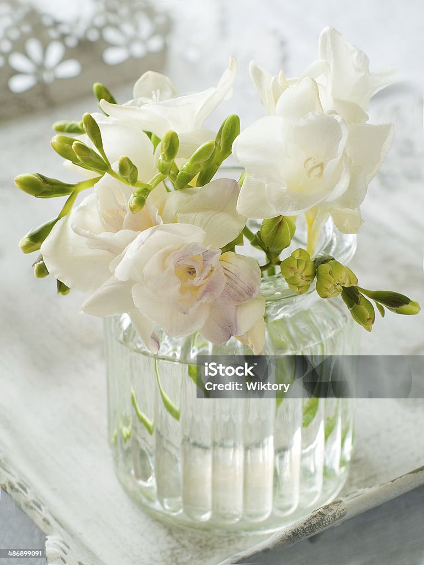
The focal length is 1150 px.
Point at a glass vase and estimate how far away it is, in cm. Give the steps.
Pixel: (231, 432)
Opposite edges: (125, 487), (358, 337)
Apparent size = √((358 − 125)² + (487 − 337)²) = 277 px
Actual size ≈ 10.9 cm
Distance = focal length × actual size ÷ apparent size = 1150 × 10.9 ÷ 277 = 45.3 cm
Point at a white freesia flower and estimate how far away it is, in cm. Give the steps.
Pixel: (119, 227)
Opposite edges: (44, 257), (236, 212)
Apparent size = √((236 − 44)² + (257 − 212)²) = 197 px
Actual size ≈ 6.4 cm
Distance = focal length × actual size ÷ apparent size = 1150 × 6.4 ÷ 197 = 37.4 cm
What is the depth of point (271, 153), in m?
0.363
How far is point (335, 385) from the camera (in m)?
0.455
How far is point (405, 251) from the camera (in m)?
0.612
